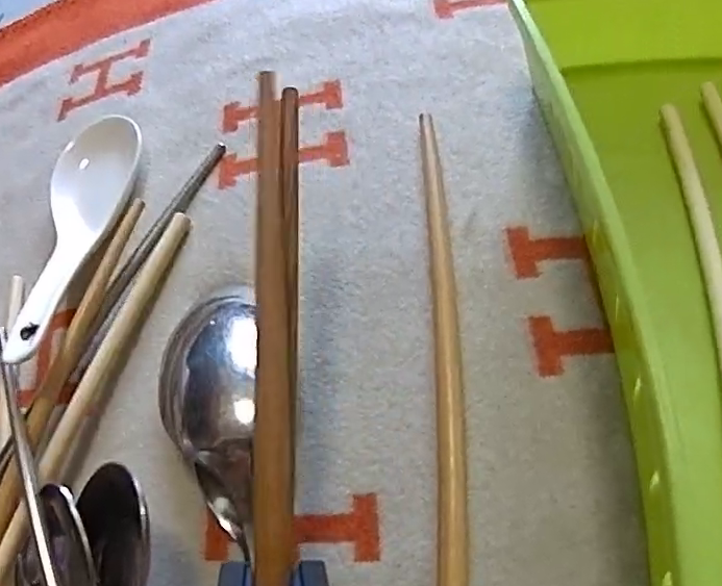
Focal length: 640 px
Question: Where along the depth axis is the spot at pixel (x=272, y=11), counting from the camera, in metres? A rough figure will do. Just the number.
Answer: 0.26

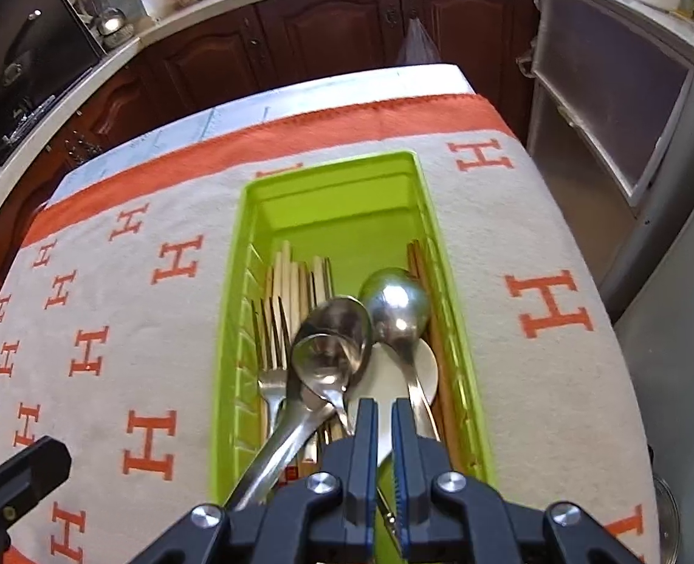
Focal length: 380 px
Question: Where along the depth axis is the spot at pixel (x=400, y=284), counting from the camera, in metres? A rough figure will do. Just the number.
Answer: 0.21

